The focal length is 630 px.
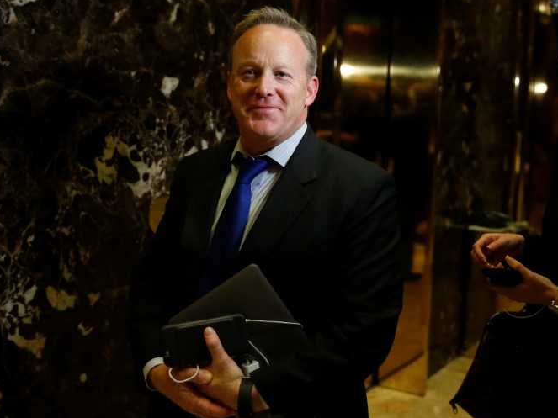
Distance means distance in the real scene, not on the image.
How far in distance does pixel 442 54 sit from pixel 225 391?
2.73m

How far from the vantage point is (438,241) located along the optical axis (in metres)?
3.79

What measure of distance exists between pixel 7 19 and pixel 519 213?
3511 mm

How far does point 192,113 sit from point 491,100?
250cm

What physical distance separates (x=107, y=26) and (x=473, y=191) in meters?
2.78

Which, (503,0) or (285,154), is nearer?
(285,154)

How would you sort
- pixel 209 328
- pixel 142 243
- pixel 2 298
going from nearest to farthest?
pixel 209 328 < pixel 2 298 < pixel 142 243

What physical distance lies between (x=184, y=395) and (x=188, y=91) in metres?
1.31

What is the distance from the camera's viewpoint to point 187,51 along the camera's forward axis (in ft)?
7.64

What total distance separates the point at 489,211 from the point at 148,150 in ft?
8.79

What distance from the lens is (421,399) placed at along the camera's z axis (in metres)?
3.52

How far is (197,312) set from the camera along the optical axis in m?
1.36

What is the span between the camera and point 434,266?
3.77 metres

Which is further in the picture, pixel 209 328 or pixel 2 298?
pixel 2 298

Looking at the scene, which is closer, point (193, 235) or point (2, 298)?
point (193, 235)

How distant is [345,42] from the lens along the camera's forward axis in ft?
10.1

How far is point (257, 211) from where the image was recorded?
1521mm

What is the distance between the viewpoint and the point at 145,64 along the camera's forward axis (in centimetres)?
219

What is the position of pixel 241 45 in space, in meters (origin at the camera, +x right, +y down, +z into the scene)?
(-0.09, -0.40, 1.55)

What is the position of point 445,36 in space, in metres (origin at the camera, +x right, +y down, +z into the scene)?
(0.97, -1.00, 3.60)

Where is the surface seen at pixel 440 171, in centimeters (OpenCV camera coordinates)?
(97, -22, 373)

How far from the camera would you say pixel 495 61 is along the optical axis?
13.6ft

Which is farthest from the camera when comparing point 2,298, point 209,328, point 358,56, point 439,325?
point 439,325
